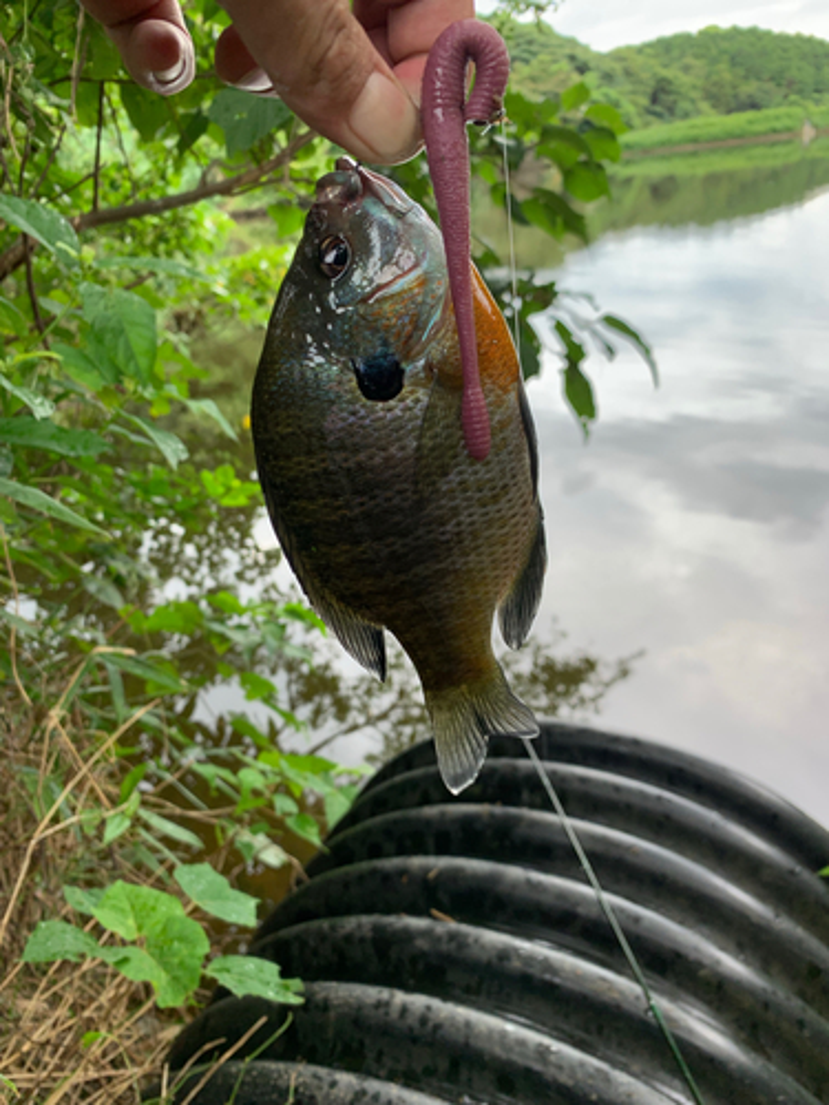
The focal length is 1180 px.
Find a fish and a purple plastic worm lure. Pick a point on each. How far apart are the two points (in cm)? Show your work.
Fish: pixel (399, 458), depth ≈ 29.0 cm
Purple plastic worm lure: pixel (454, 180), depth ≈ 25.8 cm
Gap across the image ≈ 6.0 cm
Depth gap = 29.0 − 25.8 = 3.2 cm
Total distance = √(gap across the image² + depth gap²) = √(6.0² + 3.2²) = 6.8 cm
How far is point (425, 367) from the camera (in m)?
0.289
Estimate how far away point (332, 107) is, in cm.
29.1
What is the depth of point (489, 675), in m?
0.316
